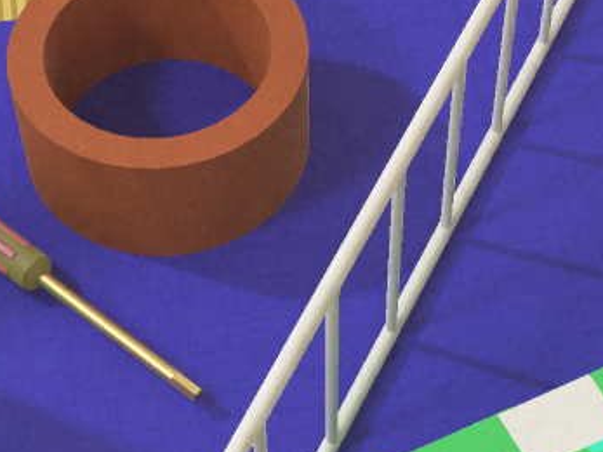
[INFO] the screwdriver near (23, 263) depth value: 57.7 centimeters
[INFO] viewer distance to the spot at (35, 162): 58.9 centimeters
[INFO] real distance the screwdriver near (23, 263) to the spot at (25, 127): 4.4 centimeters
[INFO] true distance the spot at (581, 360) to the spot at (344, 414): 8.0 centimeters
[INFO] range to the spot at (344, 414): 55.0 centimeters
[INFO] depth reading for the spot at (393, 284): 54.6 centimeters
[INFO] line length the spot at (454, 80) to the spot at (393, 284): 7.0 centimeters
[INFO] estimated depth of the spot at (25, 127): 57.8 centimeters
